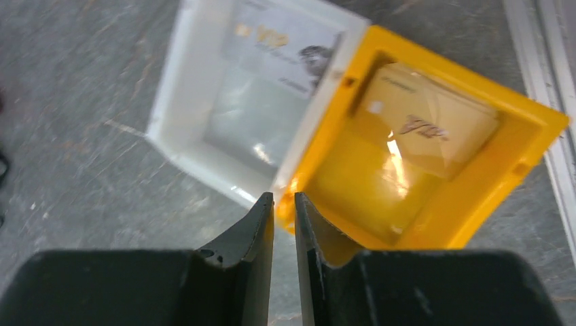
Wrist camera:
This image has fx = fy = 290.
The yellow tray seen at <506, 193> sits 17.1 cm from the camera.
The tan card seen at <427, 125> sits 21.2 cm from the camera.
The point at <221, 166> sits 28.1 cm from the camera.
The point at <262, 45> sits 23.9 cm from the camera.
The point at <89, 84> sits 33.7 cm from the camera.
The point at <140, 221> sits 37.1 cm from the camera.
